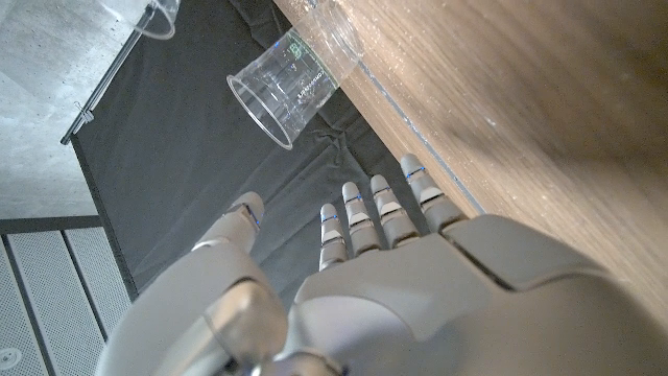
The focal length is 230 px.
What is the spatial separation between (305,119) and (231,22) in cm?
65.0

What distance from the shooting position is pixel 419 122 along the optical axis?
23.0 centimetres

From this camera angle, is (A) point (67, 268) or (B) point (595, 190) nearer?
(B) point (595, 190)

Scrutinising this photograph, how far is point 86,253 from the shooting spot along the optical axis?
128.1 centimetres

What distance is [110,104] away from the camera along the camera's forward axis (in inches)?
32.90

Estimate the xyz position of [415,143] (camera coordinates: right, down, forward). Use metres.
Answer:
(0.108, -0.058, 0.289)

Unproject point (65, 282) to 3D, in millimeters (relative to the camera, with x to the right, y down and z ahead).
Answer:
(-1303, 401, 1148)

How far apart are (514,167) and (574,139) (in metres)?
0.050

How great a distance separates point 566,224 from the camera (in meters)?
0.128

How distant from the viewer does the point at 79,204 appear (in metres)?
1.305

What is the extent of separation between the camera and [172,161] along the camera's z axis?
709 mm

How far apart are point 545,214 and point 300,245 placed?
478 millimetres

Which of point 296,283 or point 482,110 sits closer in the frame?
point 482,110

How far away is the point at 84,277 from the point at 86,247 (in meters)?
0.174

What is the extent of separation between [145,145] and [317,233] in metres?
0.646

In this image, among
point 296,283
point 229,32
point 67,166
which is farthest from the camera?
point 67,166

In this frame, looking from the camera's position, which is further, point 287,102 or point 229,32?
point 229,32

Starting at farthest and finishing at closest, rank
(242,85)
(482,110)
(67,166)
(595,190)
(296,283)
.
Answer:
(67,166), (296,283), (242,85), (482,110), (595,190)

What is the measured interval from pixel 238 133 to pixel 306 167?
227 mm

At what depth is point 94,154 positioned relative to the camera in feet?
2.748

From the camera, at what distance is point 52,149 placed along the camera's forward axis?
1012mm

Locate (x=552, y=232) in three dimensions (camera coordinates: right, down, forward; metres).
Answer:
(0.140, 0.022, 0.145)

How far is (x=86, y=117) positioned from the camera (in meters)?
0.874
